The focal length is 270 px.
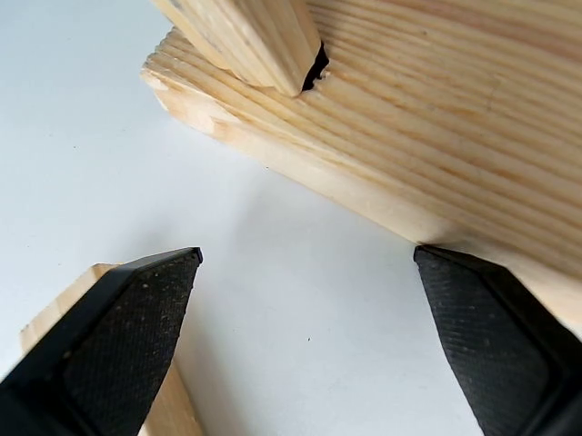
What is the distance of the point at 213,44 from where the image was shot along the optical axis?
0.085m

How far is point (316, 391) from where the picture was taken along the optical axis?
96mm

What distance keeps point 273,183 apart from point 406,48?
0.069 m

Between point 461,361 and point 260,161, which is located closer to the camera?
point 461,361

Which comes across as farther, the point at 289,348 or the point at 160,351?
the point at 289,348

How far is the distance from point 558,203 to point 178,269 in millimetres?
110

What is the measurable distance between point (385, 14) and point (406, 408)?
5.34 inches

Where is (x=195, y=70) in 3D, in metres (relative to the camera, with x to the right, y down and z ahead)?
(-0.040, -0.065, 0.107)

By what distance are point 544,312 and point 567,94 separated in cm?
7.2

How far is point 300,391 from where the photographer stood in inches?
3.81

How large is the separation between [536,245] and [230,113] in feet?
0.348

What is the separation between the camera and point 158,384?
0.073m

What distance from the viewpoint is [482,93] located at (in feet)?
0.282

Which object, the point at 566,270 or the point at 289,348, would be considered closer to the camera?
the point at 566,270

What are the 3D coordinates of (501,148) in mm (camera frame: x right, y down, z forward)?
(59, -26, 81)

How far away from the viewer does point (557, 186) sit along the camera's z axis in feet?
0.250

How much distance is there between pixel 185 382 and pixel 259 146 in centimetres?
9.6

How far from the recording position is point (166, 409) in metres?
0.094

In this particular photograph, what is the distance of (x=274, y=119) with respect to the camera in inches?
3.81

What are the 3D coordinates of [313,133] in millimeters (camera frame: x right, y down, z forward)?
(5, -34, 93)

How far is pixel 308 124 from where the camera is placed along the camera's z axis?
94 mm
